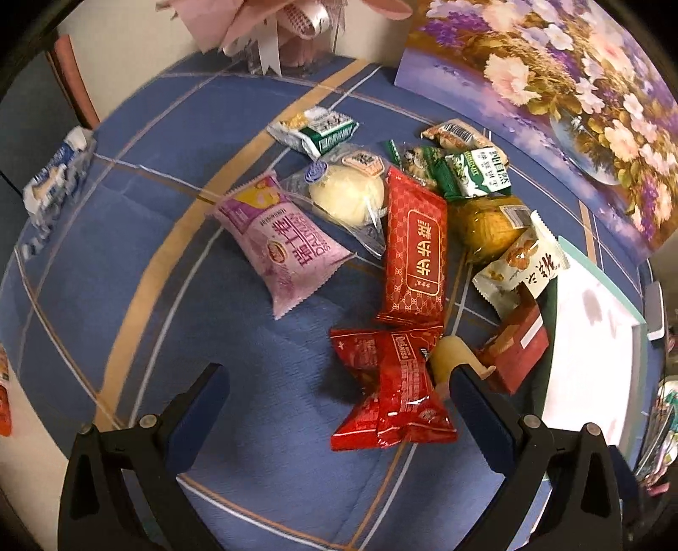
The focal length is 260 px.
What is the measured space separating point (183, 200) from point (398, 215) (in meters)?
0.190

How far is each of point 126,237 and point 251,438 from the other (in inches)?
8.28

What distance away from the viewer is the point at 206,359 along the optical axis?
0.526 ft

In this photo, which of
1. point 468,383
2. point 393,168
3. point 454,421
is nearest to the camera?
point 468,383

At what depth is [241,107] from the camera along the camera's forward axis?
0.821ft

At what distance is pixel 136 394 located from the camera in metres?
0.144

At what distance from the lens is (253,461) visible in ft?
0.463

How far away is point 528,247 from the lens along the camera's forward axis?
15.9cm

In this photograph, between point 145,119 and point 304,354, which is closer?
point 304,354

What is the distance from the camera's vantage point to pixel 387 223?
173mm

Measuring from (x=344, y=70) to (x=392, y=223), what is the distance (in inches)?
12.94

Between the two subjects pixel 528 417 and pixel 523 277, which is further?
pixel 523 277

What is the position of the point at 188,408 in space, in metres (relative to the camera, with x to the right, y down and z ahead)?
(-0.050, 0.040, 0.070)

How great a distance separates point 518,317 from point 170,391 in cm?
26.2

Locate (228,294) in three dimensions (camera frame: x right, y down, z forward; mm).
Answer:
(-79, 3, 177)

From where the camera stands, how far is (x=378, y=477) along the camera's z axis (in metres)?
0.144

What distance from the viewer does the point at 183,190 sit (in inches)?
7.99

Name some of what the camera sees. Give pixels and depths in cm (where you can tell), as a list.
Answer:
- long red packet (413, 246): 17.4 cm
- pink packet (282, 237): 15.5 cm
- blue-and-white pack (55, 178)
- crumpled red packet (392, 394): 11.9 cm
- pale round bun (345, 195): 15.9 cm
- blue tablecloth (106, 263)
